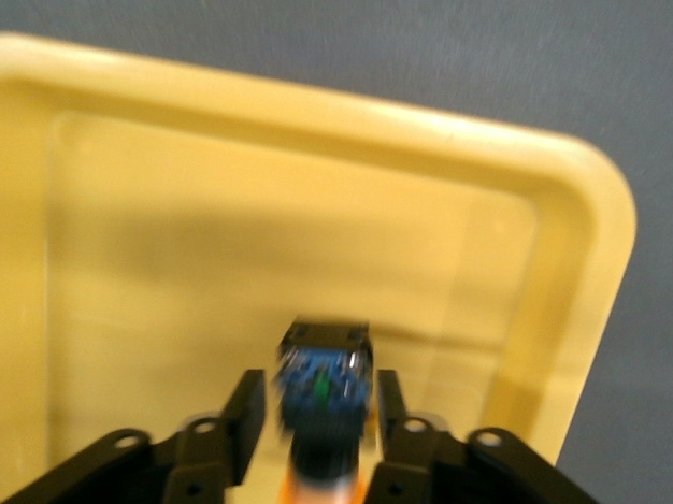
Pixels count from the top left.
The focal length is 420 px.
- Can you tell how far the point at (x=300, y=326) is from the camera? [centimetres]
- Roughly 16.2 cm.
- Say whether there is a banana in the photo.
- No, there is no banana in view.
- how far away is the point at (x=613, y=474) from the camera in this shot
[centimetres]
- Roughly 20.3 cm.
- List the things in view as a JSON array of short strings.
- ["yellow tray", "dark grey surface", "black gripper fingers", "black and blue object with green and orange parts"]
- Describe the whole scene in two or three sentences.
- A yellow tray with rounded corners sits on a dark grey surface. Two black gripper fingers reach in from the bottom edge, with a blurry black and blue object between them that has a bit of green and an orange part at its lower end. The rest of the tray that can be seen looks empty.
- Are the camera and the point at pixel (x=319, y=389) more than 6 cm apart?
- Yes.
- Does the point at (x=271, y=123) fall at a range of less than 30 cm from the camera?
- Yes.
